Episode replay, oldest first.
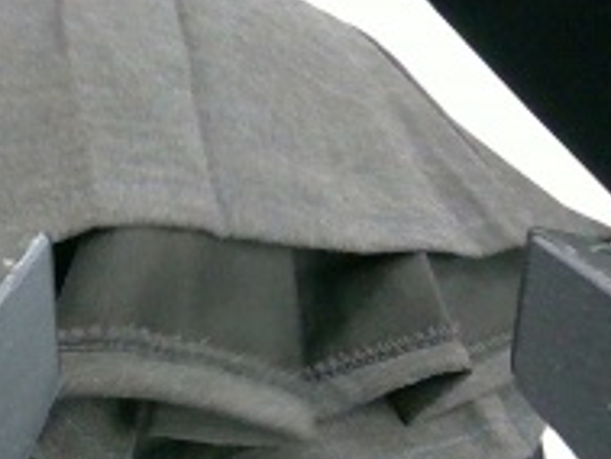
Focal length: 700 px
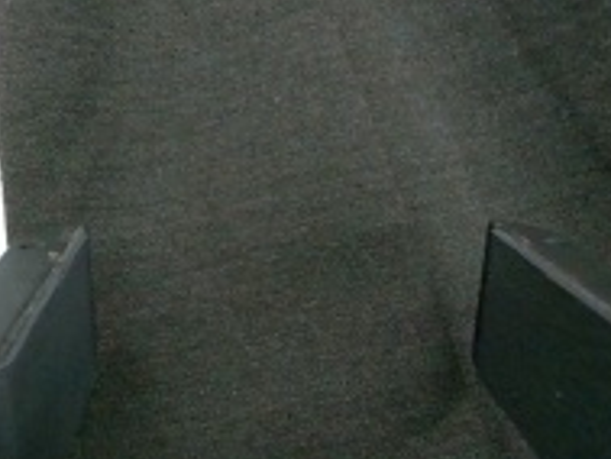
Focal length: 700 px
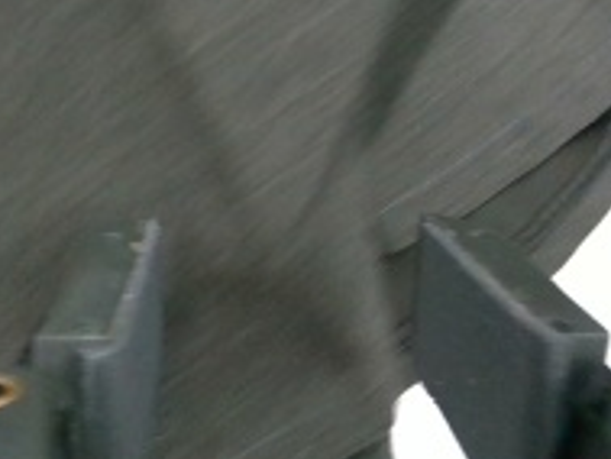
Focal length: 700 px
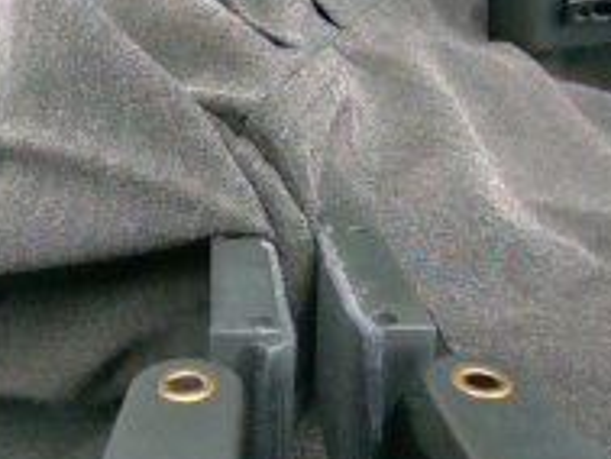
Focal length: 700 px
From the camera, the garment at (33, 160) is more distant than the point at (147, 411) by 4.0 cm.
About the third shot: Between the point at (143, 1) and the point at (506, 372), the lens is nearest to the point at (506, 372).
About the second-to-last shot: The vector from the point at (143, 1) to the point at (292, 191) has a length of 5.4 cm.
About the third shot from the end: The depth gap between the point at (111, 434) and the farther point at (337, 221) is 2.0 cm.
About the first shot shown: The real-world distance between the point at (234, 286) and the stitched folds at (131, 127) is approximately 4.6 cm.
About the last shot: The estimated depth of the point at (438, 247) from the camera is 13.9 cm.
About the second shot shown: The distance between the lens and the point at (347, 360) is 12.1 cm.
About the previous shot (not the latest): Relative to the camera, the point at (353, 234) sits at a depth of 16.4 cm.
